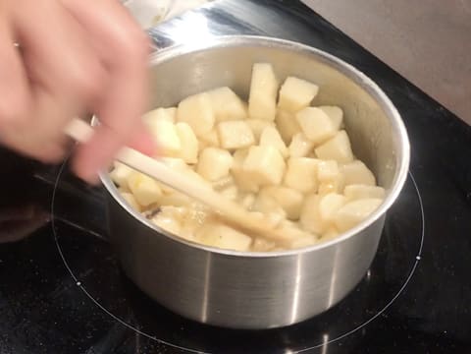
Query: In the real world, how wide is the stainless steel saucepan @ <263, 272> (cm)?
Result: Around 16 cm across.
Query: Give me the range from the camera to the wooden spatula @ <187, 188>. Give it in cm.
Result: The depth is 65 cm.
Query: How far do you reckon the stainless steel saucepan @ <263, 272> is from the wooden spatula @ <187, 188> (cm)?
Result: Just about 6 cm.
